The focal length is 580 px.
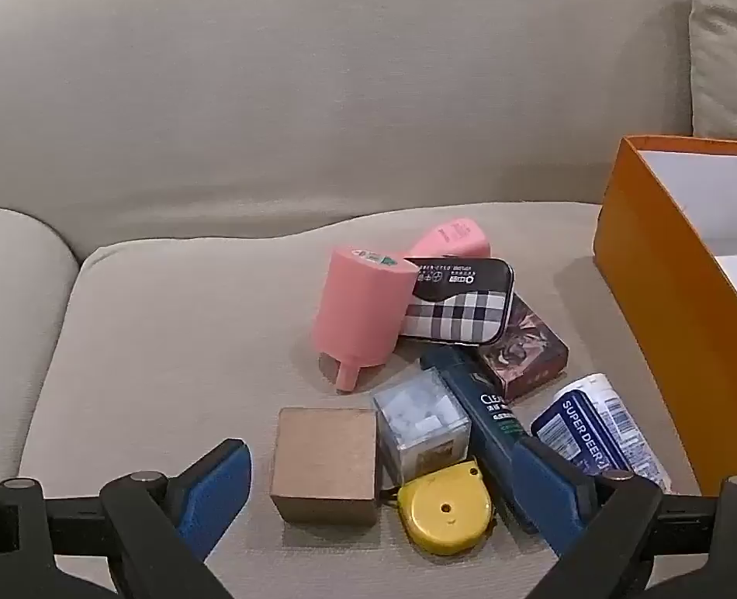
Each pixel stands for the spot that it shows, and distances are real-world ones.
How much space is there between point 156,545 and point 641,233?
0.37 meters

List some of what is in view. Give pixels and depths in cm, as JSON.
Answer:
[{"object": "sofa seat", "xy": [192, 336], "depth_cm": 42.6}, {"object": "pink bottle", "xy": [451, 239], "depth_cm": 41.5}]

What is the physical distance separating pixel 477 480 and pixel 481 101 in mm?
354

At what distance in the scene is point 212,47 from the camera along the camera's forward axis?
0.47 m

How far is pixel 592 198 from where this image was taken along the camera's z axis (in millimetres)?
559

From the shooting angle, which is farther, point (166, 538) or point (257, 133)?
point (257, 133)

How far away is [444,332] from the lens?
0.36m

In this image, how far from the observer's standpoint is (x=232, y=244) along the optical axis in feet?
1.64

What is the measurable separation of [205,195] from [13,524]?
0.48 meters

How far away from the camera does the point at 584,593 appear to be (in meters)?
0.06

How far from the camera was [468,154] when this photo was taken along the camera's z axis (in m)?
0.53

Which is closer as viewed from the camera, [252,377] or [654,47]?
[252,377]

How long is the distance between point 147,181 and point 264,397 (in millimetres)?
261

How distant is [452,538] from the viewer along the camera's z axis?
281mm

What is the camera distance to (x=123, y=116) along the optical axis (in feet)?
1.60

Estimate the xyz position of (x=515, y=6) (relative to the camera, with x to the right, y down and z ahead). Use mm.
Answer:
(134, -272, 482)

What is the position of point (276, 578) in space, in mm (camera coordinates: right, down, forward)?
(-50, 148, 284)
